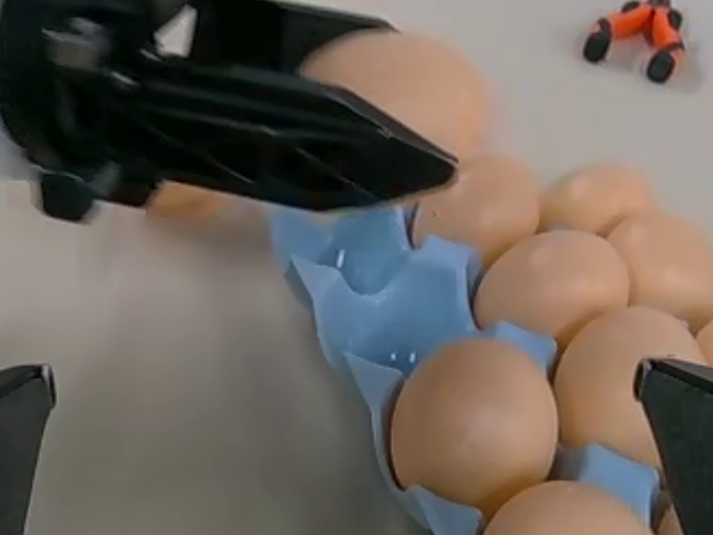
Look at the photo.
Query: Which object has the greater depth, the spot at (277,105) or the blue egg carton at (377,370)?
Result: The blue egg carton at (377,370), it's more distant.
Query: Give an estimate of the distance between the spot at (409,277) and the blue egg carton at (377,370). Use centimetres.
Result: It comes to 5.2 cm.
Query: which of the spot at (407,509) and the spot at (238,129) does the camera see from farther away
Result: The farther one is the spot at (407,509).
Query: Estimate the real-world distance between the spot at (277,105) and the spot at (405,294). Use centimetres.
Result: About 10.2 cm apart.
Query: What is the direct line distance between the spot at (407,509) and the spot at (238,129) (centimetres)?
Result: 10.8 cm or so.
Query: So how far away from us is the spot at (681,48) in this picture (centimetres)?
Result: Maybe 53.7 cm.
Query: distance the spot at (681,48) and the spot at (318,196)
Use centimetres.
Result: It's about 41.6 cm.
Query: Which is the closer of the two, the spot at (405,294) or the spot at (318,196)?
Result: The spot at (318,196) is in front.
